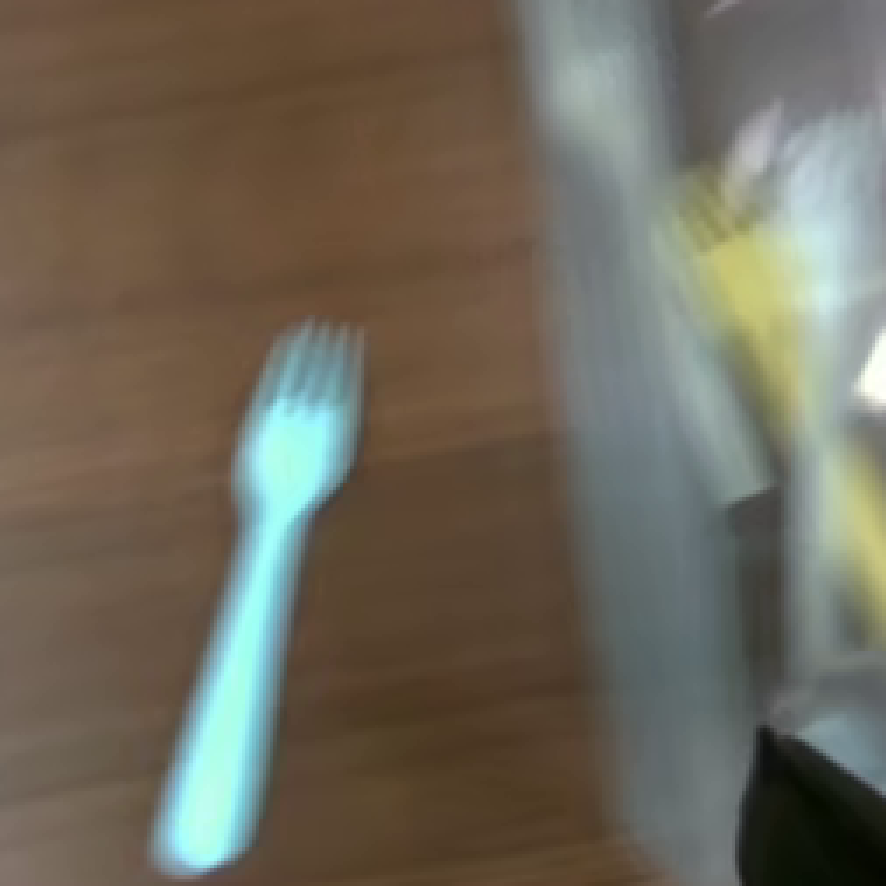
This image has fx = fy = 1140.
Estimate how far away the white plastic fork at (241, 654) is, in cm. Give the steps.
Actual size ≈ 16.3 cm
Edges: (184, 875), (328, 326)
Size in pixels = √((328 − 184)² + (875 − 326)²) = 568 px
Distance = focal length × actual size ÷ size in pixels = 1140 × 16.3 ÷ 568 = 32.7 cm
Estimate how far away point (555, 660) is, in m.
0.341
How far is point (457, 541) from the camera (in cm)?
33.7
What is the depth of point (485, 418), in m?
0.338
